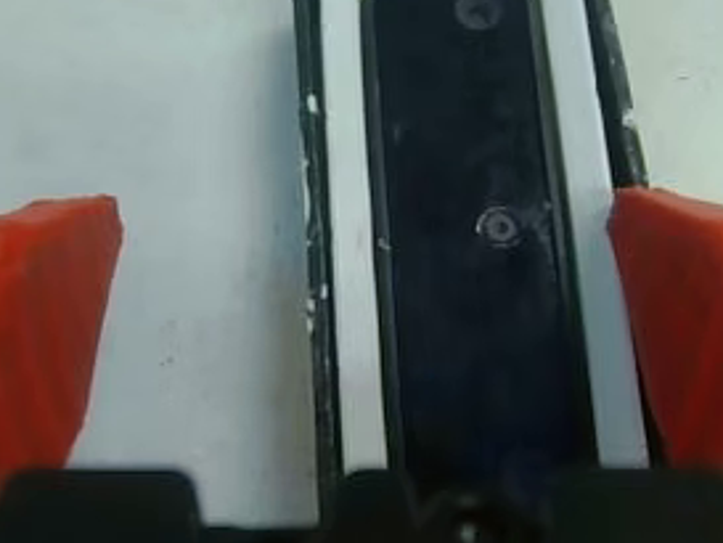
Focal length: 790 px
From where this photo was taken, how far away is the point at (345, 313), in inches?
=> Estimated at 4.7 inches.
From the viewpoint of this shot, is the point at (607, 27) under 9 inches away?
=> yes
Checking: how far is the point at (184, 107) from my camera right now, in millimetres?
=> Maybe 152 millimetres.
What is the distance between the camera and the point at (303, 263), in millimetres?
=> 141 millimetres.
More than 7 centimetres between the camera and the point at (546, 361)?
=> yes
